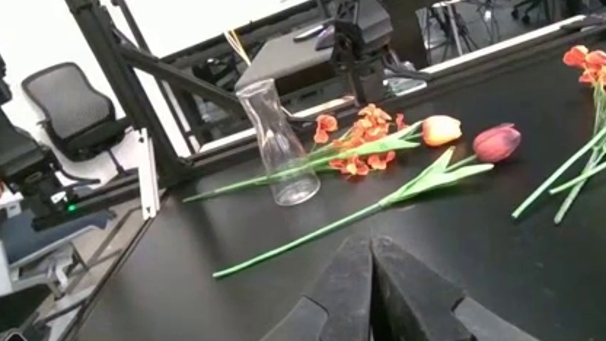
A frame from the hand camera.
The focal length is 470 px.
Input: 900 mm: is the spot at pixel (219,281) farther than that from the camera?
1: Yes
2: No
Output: 2
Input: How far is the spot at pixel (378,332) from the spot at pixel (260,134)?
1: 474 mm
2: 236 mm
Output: 1
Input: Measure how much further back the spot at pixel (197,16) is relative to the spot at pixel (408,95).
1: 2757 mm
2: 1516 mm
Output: 1
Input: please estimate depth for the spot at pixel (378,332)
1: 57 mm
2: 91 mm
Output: 2
